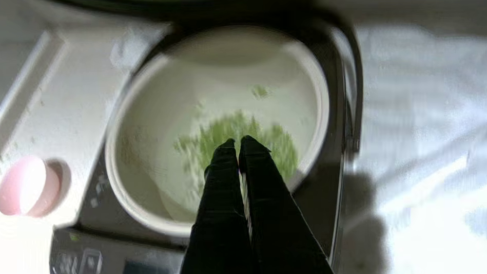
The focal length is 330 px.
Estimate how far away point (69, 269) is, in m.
0.29
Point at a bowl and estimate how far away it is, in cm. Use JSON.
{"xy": [237, 76], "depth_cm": 40.5}
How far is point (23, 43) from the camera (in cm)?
73.7
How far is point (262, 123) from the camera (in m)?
0.42
